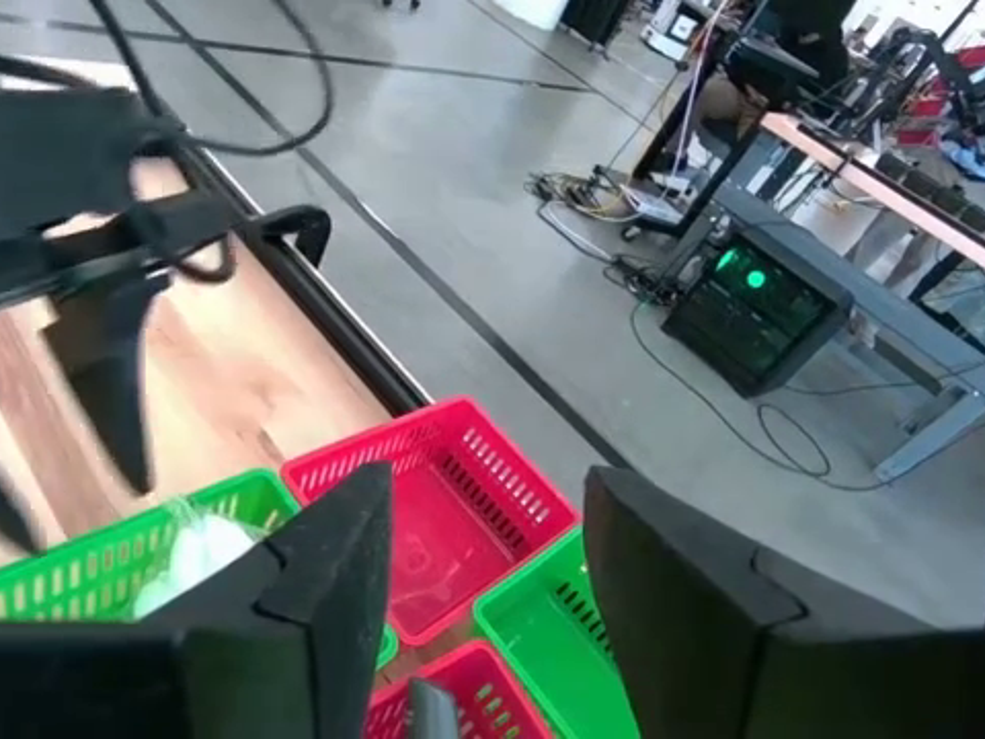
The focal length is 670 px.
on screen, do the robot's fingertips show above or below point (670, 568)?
above

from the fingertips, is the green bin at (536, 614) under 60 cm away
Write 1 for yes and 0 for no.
1

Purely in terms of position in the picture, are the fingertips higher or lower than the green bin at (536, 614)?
higher

